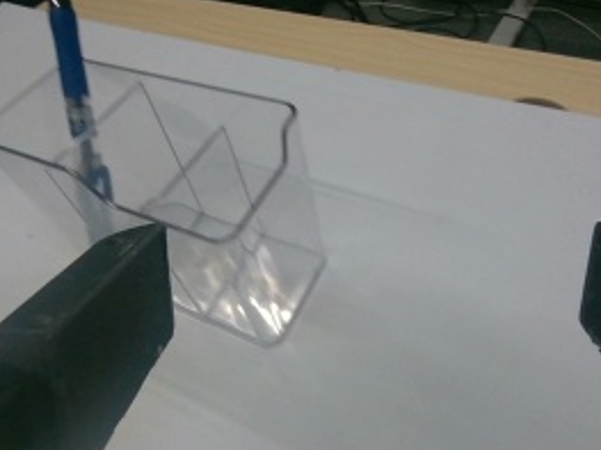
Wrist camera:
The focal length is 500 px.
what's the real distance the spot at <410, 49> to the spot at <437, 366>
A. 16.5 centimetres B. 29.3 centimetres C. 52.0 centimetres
B. 29.3 centimetres

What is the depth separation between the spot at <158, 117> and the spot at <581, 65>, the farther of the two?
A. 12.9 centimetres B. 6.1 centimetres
A. 12.9 centimetres

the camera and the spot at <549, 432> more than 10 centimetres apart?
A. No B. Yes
B. Yes

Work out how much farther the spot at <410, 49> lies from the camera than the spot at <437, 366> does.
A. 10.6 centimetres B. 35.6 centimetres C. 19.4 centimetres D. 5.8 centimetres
C. 19.4 centimetres

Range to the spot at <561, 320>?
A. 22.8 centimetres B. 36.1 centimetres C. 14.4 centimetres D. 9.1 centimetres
A. 22.8 centimetres

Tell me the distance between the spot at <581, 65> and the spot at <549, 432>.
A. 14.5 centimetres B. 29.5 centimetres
B. 29.5 centimetres

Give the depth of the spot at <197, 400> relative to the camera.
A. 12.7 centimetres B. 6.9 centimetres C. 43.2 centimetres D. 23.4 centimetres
D. 23.4 centimetres

